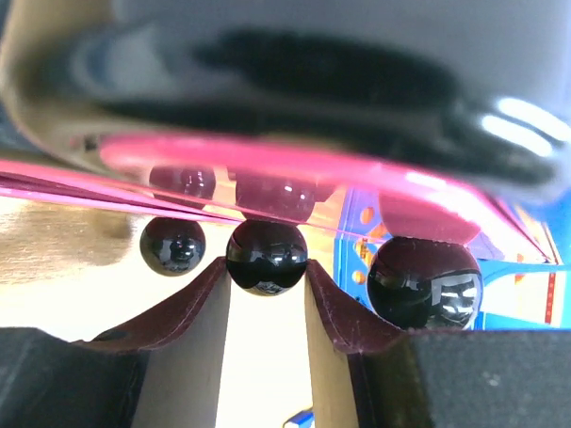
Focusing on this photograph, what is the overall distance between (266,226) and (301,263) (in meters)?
0.02

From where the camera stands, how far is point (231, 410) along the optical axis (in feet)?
0.87

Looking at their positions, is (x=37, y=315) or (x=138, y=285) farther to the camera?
(x=138, y=285)

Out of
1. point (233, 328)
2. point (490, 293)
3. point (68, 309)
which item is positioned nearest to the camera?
point (68, 309)

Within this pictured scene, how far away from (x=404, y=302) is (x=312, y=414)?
0.04 meters

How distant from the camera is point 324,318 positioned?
0.280 ft

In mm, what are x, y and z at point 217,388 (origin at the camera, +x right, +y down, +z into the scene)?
(-20, 51, 105)

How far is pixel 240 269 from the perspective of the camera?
0.13m

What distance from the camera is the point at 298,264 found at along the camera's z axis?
0.427 ft

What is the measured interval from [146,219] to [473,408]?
0.20 metres

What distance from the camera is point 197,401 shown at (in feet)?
0.26

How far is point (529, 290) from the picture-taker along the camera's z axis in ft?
0.89

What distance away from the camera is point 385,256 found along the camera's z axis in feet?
0.38

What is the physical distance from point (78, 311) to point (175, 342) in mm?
137

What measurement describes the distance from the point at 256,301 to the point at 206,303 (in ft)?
0.61

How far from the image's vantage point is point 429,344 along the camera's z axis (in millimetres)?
33

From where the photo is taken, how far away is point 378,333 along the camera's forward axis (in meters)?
0.07

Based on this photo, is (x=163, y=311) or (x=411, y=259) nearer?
(x=163, y=311)

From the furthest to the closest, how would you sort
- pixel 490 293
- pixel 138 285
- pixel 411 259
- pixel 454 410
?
1. pixel 490 293
2. pixel 138 285
3. pixel 411 259
4. pixel 454 410

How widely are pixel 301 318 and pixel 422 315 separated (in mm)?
236

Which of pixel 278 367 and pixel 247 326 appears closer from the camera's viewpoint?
pixel 247 326

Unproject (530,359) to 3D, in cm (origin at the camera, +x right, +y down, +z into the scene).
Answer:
(2.1, 1.3, 3.2)

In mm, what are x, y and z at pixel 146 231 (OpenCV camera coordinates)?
(-64, 8, 168)
